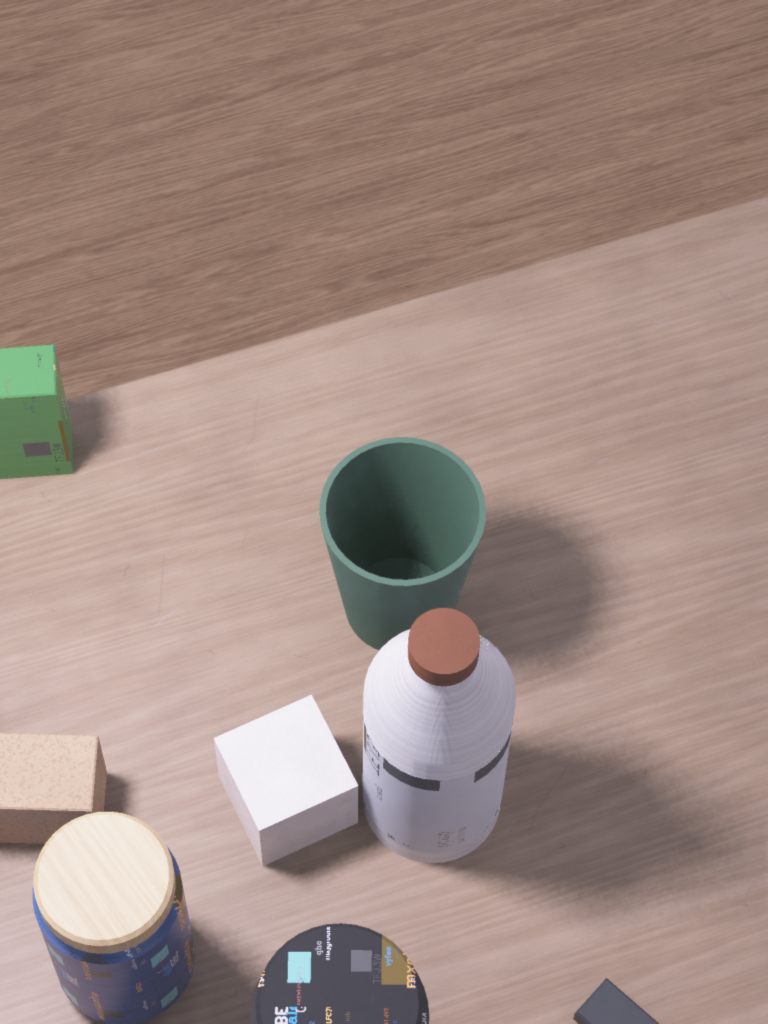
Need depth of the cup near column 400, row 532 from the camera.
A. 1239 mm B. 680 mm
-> A. 1239 mm
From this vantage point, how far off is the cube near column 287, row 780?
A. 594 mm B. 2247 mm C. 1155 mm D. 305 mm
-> C. 1155 mm
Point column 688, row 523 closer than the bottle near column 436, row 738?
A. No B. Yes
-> A. No
